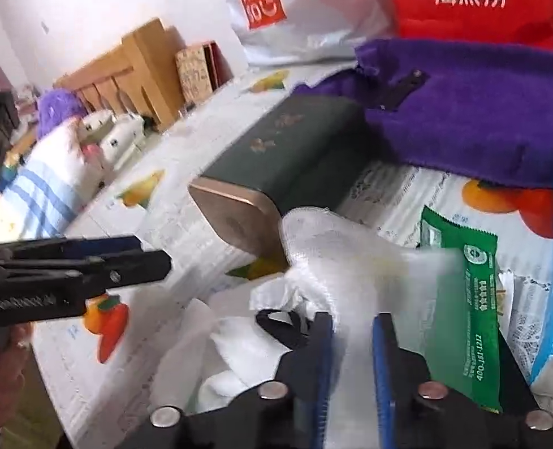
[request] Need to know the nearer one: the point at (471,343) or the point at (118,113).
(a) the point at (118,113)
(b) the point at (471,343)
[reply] b
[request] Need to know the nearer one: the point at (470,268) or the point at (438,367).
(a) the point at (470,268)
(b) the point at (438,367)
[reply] b
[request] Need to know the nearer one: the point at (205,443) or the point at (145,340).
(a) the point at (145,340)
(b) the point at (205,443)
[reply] b
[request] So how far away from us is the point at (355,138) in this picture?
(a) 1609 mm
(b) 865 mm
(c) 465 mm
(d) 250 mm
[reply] d
